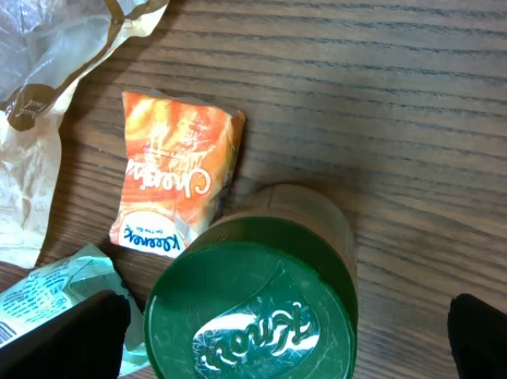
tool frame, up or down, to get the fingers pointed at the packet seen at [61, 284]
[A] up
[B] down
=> B
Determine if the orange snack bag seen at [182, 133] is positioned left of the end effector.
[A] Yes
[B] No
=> A
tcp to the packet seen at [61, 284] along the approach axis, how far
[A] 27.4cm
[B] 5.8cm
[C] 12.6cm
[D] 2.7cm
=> B
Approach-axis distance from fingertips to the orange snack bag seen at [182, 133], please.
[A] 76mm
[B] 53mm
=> A
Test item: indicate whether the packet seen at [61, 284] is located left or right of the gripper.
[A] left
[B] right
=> A
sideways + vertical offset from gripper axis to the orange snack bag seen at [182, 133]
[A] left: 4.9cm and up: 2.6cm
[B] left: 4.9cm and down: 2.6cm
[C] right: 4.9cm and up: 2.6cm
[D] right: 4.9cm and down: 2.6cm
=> A
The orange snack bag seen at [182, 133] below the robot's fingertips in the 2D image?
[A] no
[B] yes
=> A
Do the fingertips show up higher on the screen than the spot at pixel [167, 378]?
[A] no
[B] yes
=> B
